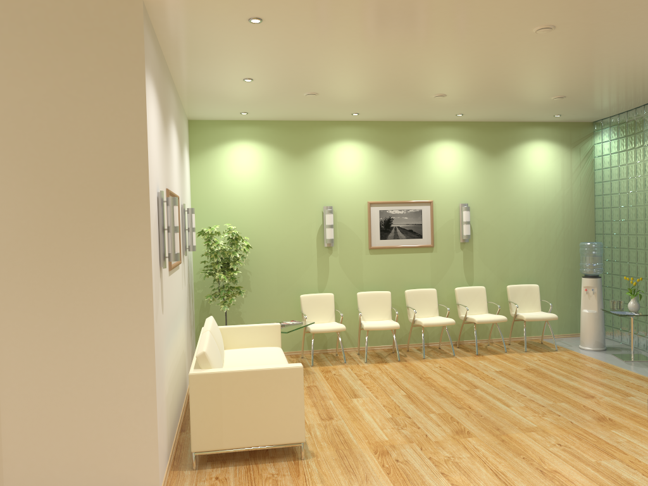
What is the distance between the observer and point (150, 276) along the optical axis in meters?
3.75

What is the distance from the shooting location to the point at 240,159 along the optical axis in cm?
787

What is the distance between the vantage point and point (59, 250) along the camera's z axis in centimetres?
365

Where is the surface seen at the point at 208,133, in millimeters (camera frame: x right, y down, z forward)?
(-1604, -1525, 7794)

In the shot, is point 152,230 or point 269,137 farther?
point 269,137

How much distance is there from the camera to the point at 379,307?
7.99 metres

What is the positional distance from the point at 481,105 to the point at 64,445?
19.9ft

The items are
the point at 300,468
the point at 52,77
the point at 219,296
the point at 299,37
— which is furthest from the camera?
the point at 219,296

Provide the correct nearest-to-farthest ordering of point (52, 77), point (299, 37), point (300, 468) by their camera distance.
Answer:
1. point (52, 77)
2. point (300, 468)
3. point (299, 37)

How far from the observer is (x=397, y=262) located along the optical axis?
8.29 meters

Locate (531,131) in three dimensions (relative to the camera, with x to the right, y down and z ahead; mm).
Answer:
(3185, -1711, 8599)

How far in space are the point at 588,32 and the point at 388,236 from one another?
165 inches

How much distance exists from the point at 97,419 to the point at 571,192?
299 inches

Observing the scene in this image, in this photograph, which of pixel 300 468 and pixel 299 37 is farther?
pixel 299 37

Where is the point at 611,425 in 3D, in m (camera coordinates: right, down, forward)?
(2.54, 1.61, 4.96)

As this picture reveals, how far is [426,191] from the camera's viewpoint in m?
8.34

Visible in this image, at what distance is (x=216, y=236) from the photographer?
7.84m

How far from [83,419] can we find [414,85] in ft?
15.0

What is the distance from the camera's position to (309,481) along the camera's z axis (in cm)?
402

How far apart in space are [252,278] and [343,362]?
1730mm

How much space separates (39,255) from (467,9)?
339 cm

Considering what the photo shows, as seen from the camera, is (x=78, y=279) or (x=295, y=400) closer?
(x=78, y=279)

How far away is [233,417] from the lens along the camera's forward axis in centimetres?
429
